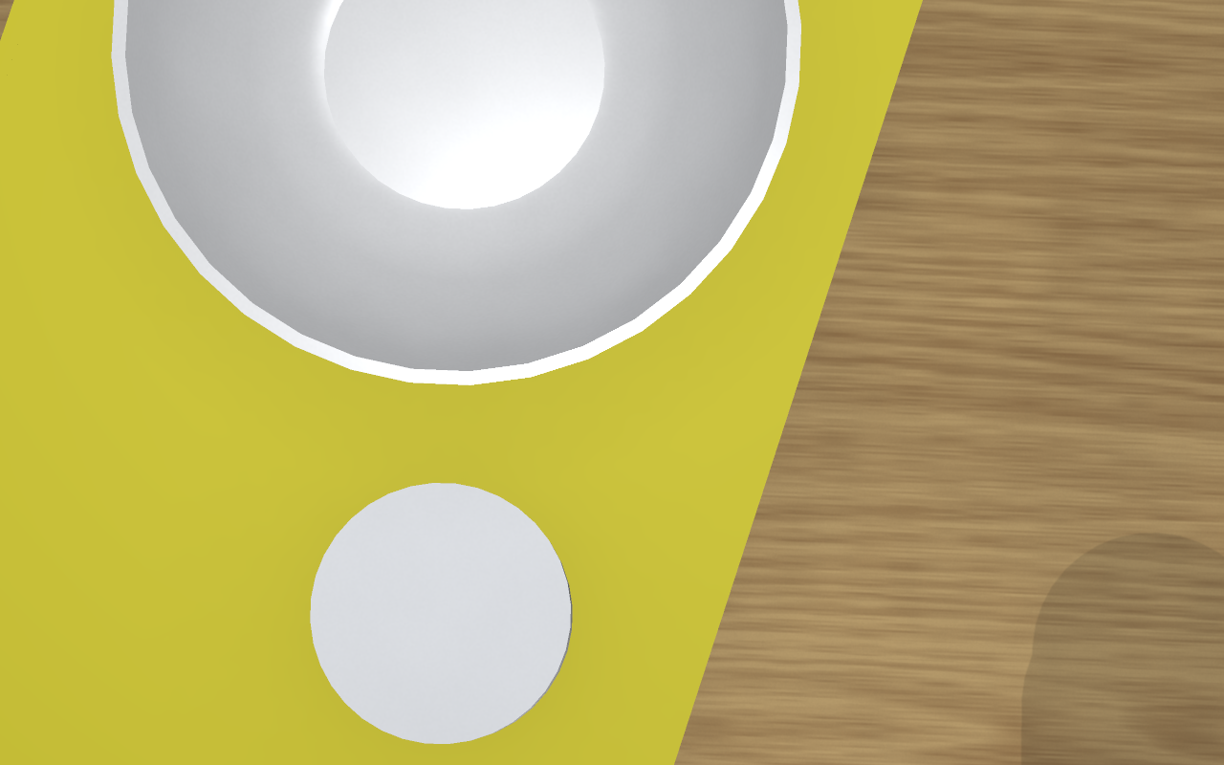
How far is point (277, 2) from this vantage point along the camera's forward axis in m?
0.85

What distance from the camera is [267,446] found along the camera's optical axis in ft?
2.80

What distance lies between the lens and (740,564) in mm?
1353

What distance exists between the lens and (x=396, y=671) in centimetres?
82.8

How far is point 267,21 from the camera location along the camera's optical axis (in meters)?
0.85

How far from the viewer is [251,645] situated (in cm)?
84.9

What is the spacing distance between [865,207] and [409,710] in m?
0.57

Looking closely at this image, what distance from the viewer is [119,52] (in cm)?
81.8

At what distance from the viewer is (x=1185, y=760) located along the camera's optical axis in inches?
52.98

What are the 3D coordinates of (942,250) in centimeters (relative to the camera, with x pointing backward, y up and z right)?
(-136.1, 4.8, 11.9)

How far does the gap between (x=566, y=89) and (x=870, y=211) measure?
51.8cm

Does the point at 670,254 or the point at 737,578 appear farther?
the point at 737,578

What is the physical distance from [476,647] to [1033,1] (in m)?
0.60

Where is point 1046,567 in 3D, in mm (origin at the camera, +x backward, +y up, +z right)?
(-1352, -66, 155)

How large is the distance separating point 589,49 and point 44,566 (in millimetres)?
169

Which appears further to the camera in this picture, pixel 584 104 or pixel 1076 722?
pixel 1076 722

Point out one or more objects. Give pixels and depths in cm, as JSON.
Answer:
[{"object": "cap", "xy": [441, 613], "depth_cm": 82.9}]
